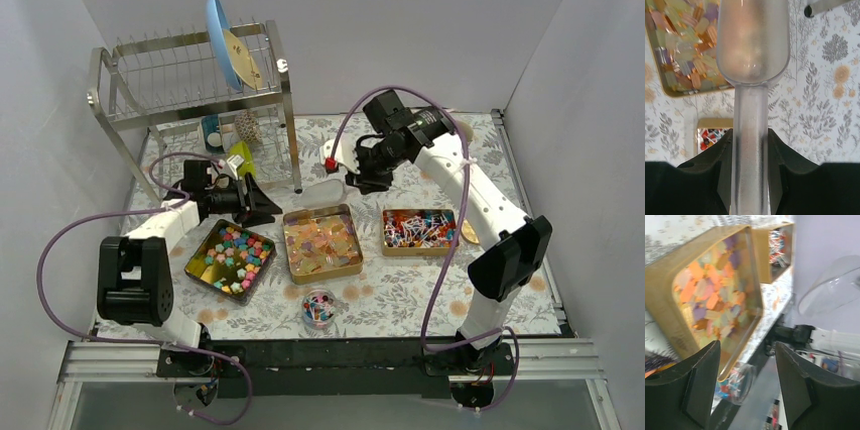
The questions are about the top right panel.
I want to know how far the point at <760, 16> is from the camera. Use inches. approx. 5 inches
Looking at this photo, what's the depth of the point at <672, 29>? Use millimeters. approx. 290 millimeters
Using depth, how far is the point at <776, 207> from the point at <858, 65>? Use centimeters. approx. 42 centimeters
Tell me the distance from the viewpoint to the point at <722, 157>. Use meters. approx. 0.08 meters
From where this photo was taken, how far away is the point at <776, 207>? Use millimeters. approx. 73 millimeters
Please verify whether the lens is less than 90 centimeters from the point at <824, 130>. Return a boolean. true
